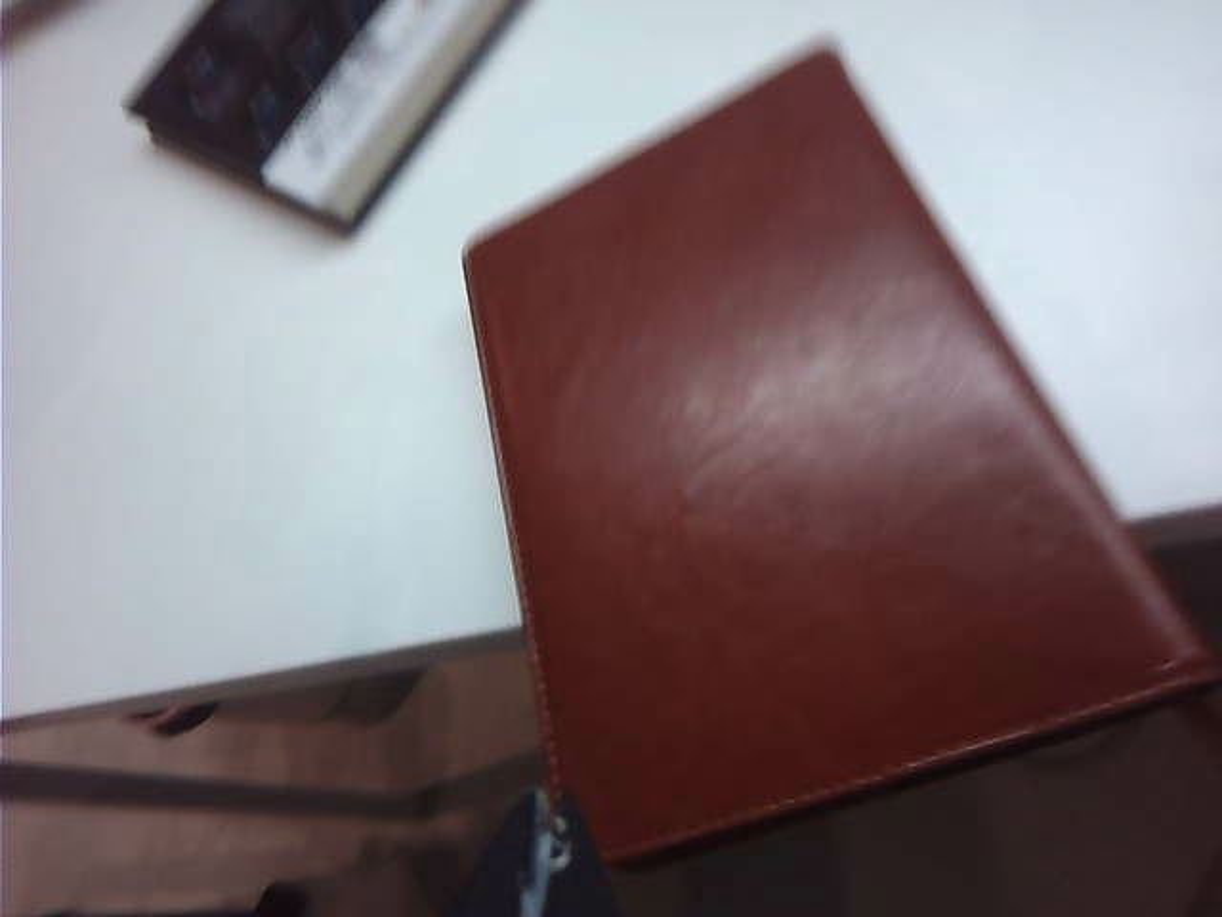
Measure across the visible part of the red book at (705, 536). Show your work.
Real size ≈ 14.4 cm
Opposite edges: (530, 634), (1018, 362)
Apparent size = √((1018 − 530)² + (634 − 362)²) = 559 px
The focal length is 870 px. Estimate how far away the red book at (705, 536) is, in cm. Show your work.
Depth = focal length × real size / apparent size = 870 × 14.4 / 559 = 22.4 cm
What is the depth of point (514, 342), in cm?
28.9
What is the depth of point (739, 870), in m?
0.938
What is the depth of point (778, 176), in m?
0.265
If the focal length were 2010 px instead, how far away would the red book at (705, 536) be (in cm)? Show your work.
Depth = focal length × real size / apparent size = 2010 × 14.4 / 559 = 51.8 cm
